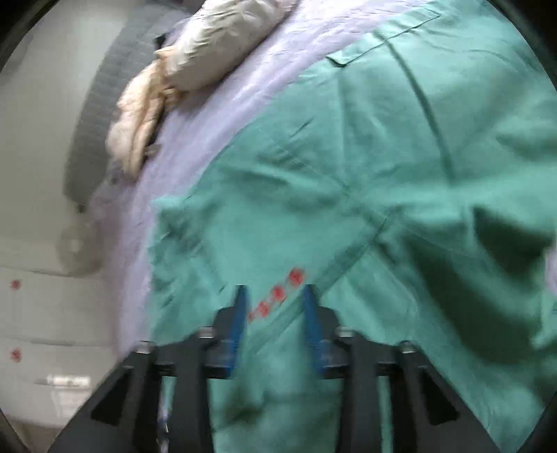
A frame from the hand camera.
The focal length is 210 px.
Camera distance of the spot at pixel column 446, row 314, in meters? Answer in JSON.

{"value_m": 0.085}

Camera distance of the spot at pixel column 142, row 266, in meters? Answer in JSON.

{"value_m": 0.419}

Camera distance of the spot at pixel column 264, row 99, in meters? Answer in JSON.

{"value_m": 0.205}

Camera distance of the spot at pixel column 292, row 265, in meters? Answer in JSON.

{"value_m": 0.151}

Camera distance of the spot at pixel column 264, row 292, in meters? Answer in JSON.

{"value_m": 0.161}

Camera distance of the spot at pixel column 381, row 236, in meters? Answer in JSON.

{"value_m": 0.115}

